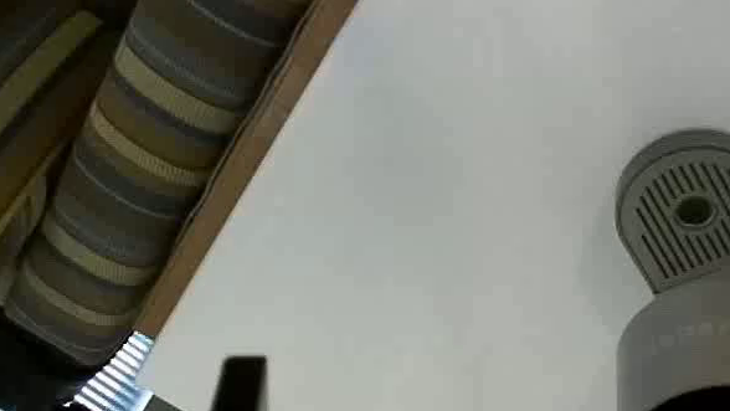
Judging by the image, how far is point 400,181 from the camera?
738 millimetres

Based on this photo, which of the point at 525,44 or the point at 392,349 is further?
the point at 392,349

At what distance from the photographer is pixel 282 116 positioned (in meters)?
0.746

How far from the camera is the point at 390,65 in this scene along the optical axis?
0.692m

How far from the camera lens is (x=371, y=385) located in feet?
2.795

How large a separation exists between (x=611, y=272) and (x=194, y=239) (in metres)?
0.377

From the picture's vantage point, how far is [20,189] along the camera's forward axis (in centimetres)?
88.3

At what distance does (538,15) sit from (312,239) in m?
0.269

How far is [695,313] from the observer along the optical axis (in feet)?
1.638

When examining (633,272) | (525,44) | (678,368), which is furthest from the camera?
(633,272)

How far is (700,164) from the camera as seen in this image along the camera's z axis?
0.655 meters

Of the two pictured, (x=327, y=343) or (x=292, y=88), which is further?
(x=327, y=343)

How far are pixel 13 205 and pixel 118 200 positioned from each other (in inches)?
3.95

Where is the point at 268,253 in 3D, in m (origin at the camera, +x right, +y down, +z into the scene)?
(-0.085, 0.044, 0.805)

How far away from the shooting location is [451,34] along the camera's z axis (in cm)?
66.9

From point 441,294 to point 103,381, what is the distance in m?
0.870

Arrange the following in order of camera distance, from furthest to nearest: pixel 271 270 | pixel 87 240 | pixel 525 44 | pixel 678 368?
pixel 87 240 > pixel 271 270 > pixel 525 44 > pixel 678 368

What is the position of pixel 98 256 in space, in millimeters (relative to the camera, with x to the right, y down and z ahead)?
(-271, 52, 922)

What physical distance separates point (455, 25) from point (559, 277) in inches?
8.85

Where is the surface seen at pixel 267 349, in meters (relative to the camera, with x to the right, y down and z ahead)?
(-0.093, 0.138, 0.863)

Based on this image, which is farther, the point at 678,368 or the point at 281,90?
the point at 281,90

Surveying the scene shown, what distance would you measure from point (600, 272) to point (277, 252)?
276mm

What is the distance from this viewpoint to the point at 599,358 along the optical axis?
30.62 inches
